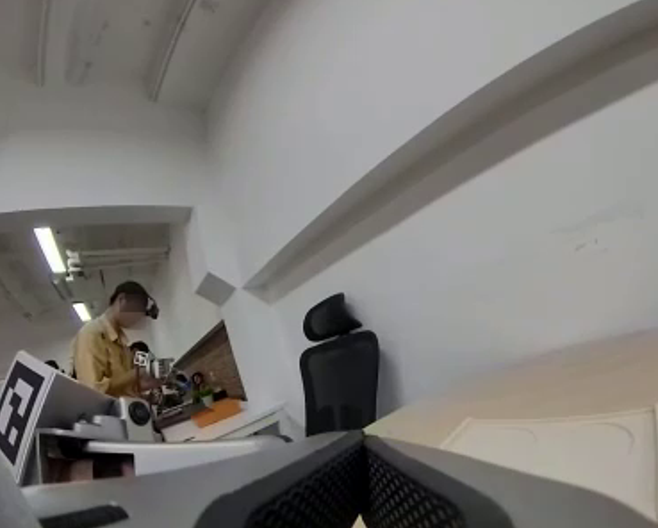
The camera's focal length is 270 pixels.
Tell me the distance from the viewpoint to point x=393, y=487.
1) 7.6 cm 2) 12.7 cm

1)

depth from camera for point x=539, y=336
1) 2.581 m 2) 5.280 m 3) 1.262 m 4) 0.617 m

4)

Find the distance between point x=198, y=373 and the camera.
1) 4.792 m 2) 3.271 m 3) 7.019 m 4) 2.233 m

2)

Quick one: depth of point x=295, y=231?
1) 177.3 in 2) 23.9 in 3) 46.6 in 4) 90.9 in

3)

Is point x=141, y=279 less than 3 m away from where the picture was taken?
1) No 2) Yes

1)

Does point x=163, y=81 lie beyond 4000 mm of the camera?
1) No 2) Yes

1)

